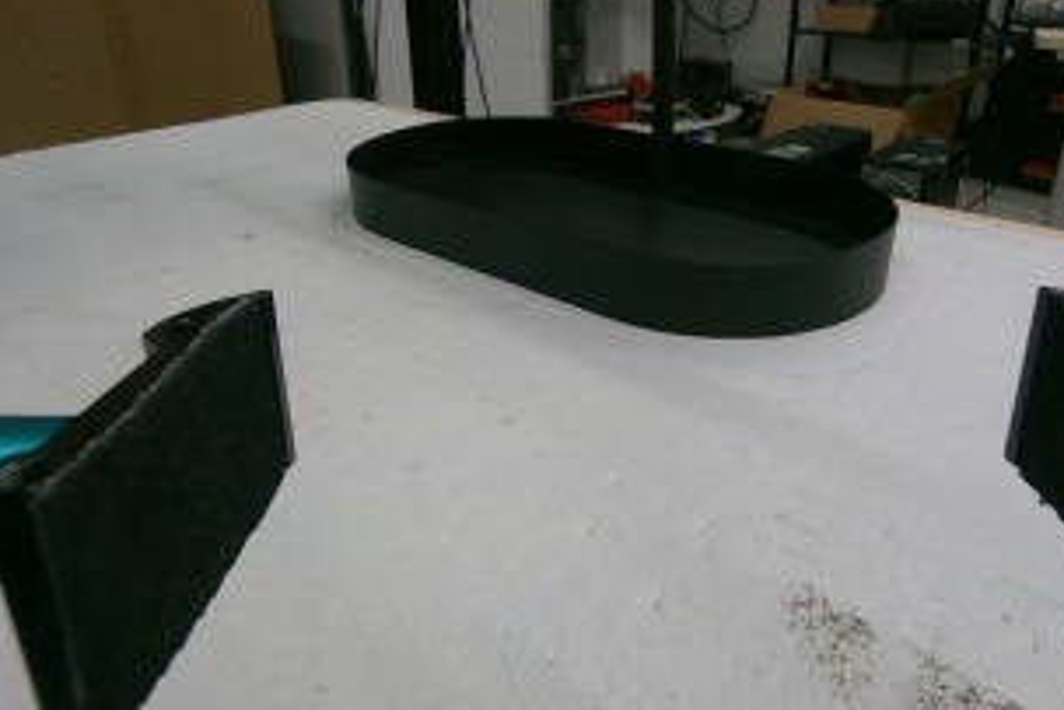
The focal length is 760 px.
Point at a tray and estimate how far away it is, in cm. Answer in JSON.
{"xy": [729, 243], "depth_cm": 35.7}
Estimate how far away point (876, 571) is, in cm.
17.4
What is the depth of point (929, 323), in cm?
28.4
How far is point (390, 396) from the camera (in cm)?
24.3
